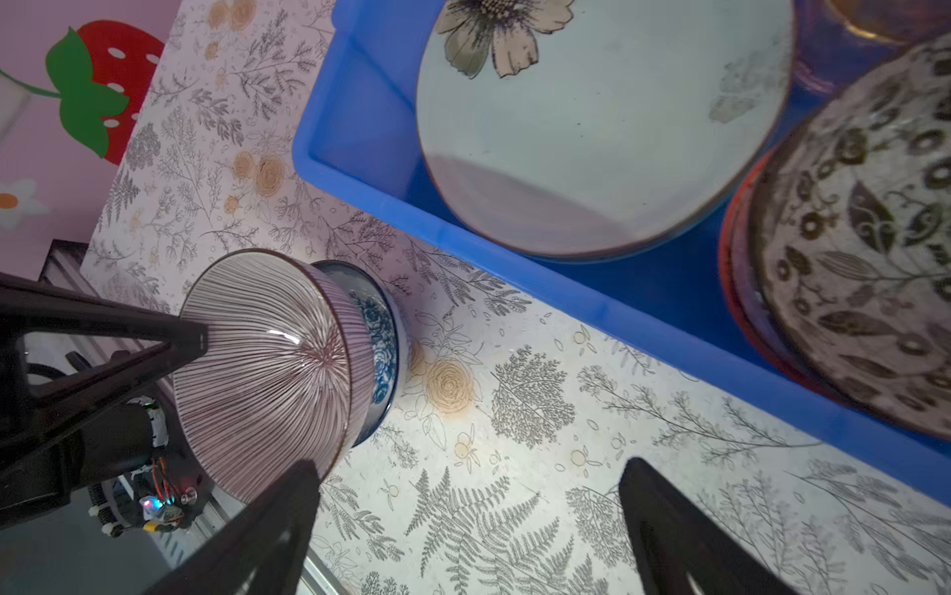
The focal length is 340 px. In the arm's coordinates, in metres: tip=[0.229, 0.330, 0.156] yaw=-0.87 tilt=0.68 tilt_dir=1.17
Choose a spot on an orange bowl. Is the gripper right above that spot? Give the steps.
Orange bowl: at (736, 268)
Going straight down, the gripper lands at: (538, 394)
Offset right in the image ≈ 0.092 m
Offset up in the image ≈ 0.062 m
Image right, in the arm's axes = (cos(yaw), sin(yaw)) = (cos(-0.87), sin(-0.87)) = (0.645, -0.764)
Image up, in the arm's axes = (-sin(yaw), cos(yaw)) = (0.764, 0.645)
Move = offset right · image right + offset up · image up = 0.092 · (0.645, -0.764) + 0.062 · (0.764, 0.645) = (0.107, -0.030) m
Target = tip + move = (0.229, 0.330) + (0.107, -0.030) = (0.336, 0.300) m
Length of the move = √(0.107² + (-0.030)²) = 0.111 m
Lined up (within 0.02 m)? 0.111 ≥ 0.02, so no
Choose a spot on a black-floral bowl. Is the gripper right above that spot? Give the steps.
Black-floral bowl: at (865, 247)
Going straight down, the gripper lands at: (538, 394)
Offset right in the image ≈ 0.148 m
Offset up in the image ≈ 0.071 m
Image right, in the arm's axes = (cos(yaw), sin(yaw)) = (cos(-0.87), sin(-0.87)) = (0.645, -0.764)
Image up, in the arm's axes = (-sin(yaw), cos(yaw)) = (0.764, 0.645)
Move = offset right · image right + offset up · image up = 0.148 · (0.645, -0.764) + 0.071 · (0.764, 0.645) = (0.150, -0.067) m
Target = tip + move = (0.229, 0.330) + (0.150, -0.067) = (0.379, 0.263) m
Length of the move = √(0.150² + (-0.067)²) = 0.164 m
Lined up (within 0.02 m)? 0.164 ≥ 0.02, so no
